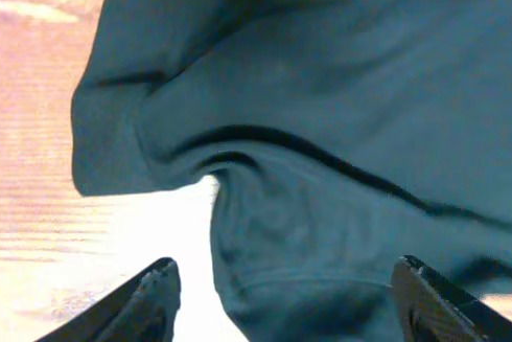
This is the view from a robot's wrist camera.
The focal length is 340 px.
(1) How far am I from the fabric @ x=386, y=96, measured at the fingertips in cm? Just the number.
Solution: 21.3
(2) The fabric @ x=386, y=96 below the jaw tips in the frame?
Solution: no
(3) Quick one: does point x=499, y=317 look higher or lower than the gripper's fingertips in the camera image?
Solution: lower
